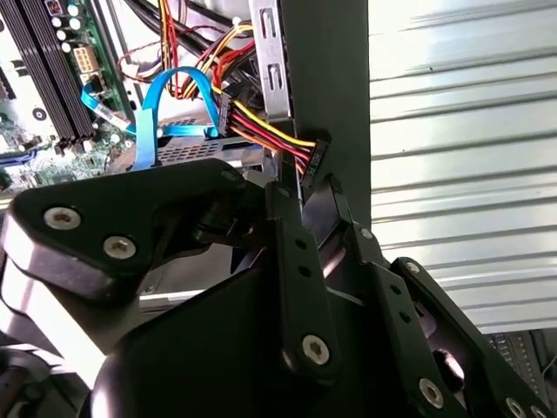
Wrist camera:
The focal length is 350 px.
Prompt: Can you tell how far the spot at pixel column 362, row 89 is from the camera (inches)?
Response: Depth: 6.2in.

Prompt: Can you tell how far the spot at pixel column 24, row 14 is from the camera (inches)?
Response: Depth: 10.8in.

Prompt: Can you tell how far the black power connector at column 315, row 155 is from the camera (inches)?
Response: Depth: 6.2in.

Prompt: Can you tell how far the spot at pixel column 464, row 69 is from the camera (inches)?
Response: Depth: 12.4in.

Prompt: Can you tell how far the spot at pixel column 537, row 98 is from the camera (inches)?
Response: Depth: 13.0in.

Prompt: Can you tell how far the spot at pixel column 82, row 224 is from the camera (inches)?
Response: Depth: 2.8in.

